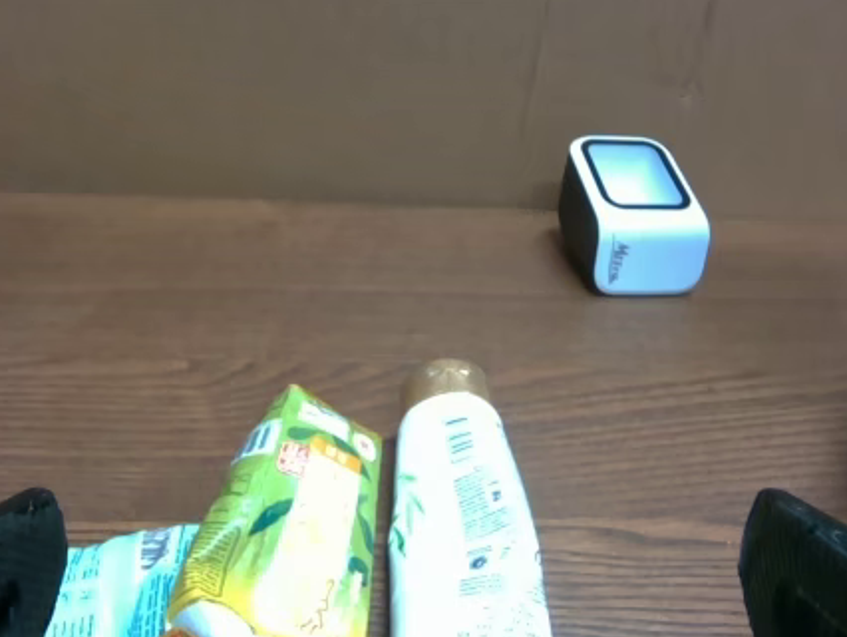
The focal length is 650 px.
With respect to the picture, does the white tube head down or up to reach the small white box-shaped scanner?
up
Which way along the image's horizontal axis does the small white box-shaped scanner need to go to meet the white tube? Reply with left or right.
left
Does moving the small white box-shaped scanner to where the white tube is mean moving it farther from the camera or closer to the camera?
closer
